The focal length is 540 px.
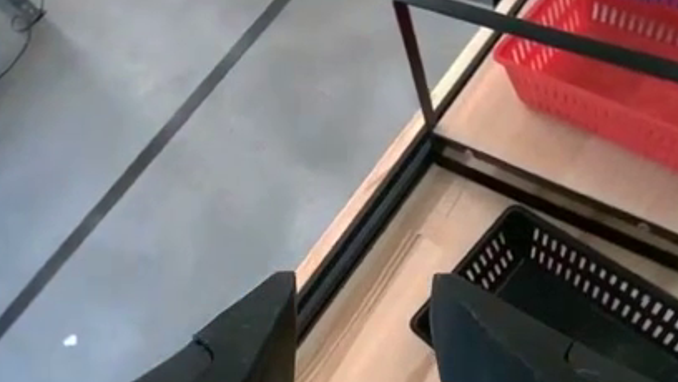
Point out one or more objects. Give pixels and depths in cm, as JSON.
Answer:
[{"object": "black basket", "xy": [585, 316], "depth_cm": 37.3}]

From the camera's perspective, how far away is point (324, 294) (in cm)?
43.4

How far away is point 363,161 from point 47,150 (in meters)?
1.449

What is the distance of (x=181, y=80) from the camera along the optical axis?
2.174 meters

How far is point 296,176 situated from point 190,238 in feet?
1.321

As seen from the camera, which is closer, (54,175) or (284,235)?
(284,235)

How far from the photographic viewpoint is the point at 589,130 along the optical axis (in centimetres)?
38.8

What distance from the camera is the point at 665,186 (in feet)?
1.172

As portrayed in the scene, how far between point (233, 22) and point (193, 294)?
3.945ft

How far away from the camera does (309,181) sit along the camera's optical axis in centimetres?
169.7

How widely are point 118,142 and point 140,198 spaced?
33.9cm

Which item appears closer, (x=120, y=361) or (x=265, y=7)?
(x=120, y=361)

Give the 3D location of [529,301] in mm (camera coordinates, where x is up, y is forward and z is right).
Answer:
(-80, 390, 137)

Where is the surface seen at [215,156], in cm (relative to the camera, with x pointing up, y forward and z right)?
(11.9, 188.9, -43.8)

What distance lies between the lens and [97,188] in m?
2.025

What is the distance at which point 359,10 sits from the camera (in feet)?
6.666

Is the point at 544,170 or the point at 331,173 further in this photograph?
the point at 331,173

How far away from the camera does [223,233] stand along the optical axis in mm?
1705
